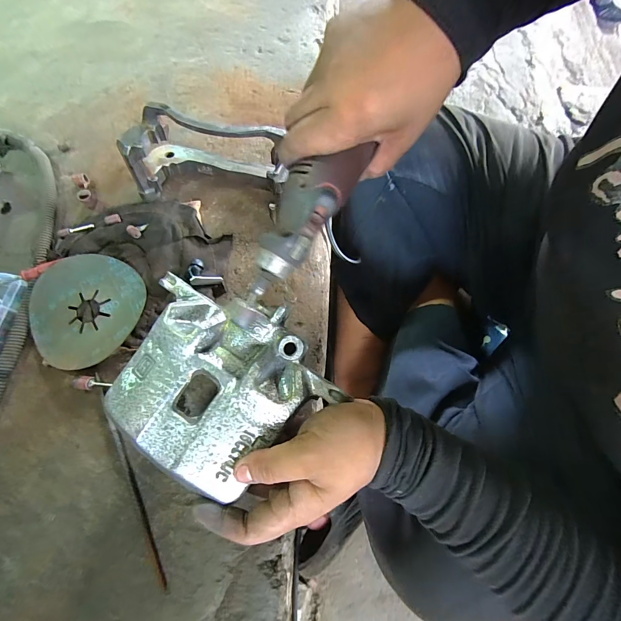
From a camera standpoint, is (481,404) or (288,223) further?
(481,404)

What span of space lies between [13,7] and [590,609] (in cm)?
91.3

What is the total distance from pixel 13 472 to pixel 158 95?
44.8 cm

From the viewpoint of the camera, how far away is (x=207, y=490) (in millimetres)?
207

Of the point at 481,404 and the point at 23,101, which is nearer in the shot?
the point at 481,404

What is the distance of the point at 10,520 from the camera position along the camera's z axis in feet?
0.830

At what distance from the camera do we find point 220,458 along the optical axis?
0.208m

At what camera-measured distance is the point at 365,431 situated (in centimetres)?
20.0

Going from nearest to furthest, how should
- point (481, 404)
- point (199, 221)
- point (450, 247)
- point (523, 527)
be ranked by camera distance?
point (523, 527)
point (481, 404)
point (199, 221)
point (450, 247)

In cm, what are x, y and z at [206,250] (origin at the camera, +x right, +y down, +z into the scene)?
(-10.8, -6.2, 33.1)

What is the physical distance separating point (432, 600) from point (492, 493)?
125mm

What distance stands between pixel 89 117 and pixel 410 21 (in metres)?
0.416

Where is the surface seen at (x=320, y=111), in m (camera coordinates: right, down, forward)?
(0.006, -0.122, 0.195)

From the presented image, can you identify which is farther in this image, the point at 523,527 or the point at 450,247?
the point at 450,247

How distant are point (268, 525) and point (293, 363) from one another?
0.330ft

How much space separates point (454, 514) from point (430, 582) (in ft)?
0.303

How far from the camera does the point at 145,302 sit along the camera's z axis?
0.304m

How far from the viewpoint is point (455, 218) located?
39.0 cm

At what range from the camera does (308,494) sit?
0.192 meters

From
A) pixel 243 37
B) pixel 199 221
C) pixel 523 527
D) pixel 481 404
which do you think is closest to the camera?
pixel 523 527

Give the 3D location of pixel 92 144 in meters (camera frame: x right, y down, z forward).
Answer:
(-0.267, -0.203, 0.390)

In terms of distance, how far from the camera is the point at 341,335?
0.463 meters

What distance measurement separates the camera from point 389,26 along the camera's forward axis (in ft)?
0.587
